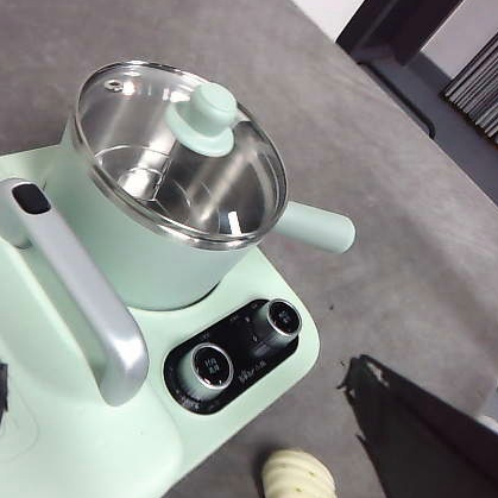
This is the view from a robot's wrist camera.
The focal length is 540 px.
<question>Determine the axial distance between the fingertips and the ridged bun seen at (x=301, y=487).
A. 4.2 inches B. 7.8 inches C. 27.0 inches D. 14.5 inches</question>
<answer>B</answer>
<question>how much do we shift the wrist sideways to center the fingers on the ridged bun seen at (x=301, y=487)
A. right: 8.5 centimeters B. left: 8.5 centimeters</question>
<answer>A</answer>
